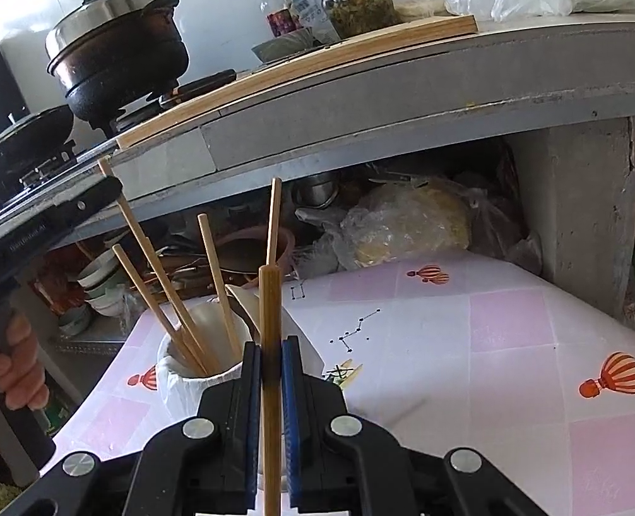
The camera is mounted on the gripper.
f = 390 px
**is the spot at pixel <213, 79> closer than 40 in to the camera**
yes

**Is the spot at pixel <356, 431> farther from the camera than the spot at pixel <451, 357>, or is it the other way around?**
the spot at pixel <451, 357>

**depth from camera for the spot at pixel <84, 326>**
37.1 in

